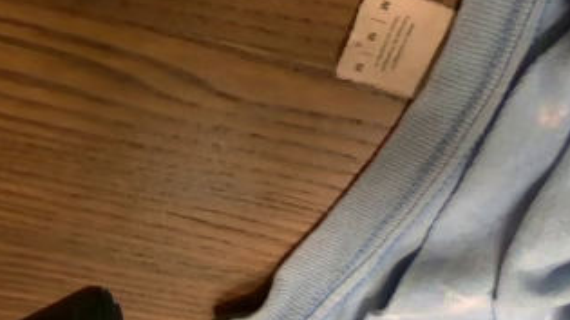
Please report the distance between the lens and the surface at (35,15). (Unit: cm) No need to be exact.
15 cm
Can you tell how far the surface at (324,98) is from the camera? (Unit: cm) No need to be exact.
16 cm
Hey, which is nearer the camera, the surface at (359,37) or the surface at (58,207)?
the surface at (359,37)
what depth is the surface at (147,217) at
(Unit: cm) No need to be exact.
18 cm
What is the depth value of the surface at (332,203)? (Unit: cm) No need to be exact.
18 cm
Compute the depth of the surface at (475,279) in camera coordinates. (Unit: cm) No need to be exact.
18 cm
